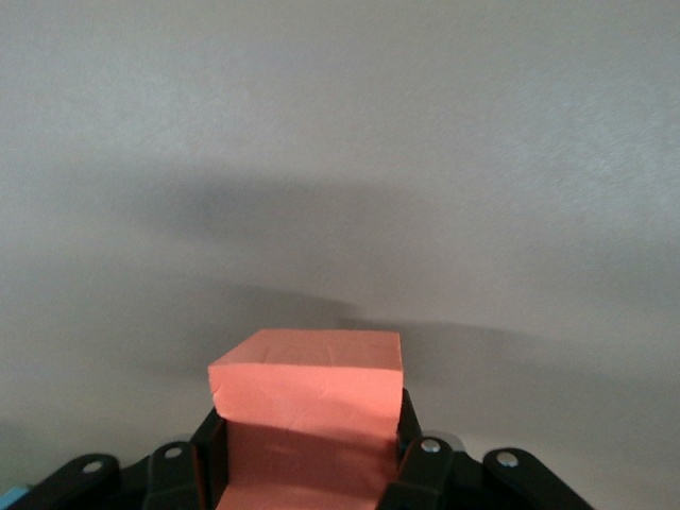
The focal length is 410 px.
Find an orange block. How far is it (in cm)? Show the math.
Position in the image: (308, 398)
Edges: (226, 419), (397, 419)
Size in the image = 397 − 226 = 171 px
True size ≈ 5.4 cm
Depth = focal length × true size ÷ size in the image = 410 × 5.4 ÷ 171 = 12.9 cm
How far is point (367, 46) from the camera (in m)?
0.206
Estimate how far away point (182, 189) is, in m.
0.240
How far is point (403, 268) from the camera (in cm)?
22.4
